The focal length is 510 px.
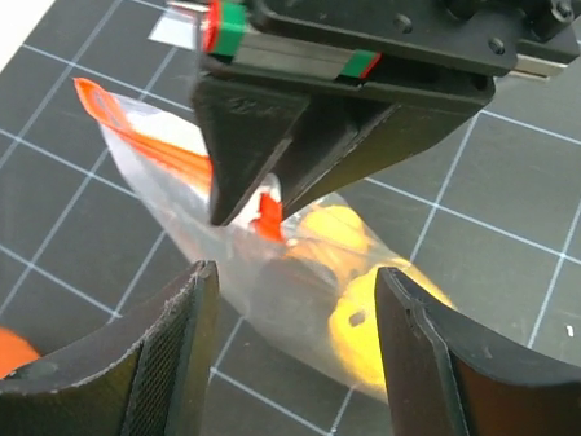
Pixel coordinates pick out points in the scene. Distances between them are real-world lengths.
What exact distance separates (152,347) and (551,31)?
9.4 cm

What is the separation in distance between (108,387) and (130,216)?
44.5 cm

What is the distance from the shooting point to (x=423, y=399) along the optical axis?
94 millimetres

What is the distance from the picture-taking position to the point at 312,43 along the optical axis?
0.084 meters

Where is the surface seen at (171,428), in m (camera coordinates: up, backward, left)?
(-0.041, -0.099, 0.023)

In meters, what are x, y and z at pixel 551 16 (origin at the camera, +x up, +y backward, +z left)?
(0.038, -0.092, -0.049)

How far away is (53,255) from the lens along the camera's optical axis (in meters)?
0.495

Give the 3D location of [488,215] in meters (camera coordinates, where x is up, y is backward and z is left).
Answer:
(0.002, -0.425, -0.168)

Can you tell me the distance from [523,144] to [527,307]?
0.145m

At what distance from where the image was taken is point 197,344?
123 mm

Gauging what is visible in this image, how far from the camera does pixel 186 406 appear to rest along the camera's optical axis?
11.1 centimetres

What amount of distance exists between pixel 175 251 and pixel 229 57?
1.315 feet

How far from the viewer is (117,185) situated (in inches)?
20.04

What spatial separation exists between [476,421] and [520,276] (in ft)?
1.225

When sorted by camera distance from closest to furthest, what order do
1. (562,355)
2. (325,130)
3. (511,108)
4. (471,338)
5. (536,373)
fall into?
1. (536,373)
2. (471,338)
3. (325,130)
4. (562,355)
5. (511,108)

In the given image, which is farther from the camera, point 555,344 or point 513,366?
point 555,344

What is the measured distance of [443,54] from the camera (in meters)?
0.087

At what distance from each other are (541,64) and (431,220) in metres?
0.342

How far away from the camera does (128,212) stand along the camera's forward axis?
1.625 feet

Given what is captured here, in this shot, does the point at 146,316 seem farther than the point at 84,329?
No

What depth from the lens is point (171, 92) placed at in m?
0.538

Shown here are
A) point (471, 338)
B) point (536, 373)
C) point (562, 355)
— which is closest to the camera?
point (536, 373)

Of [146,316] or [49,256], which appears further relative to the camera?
[49,256]
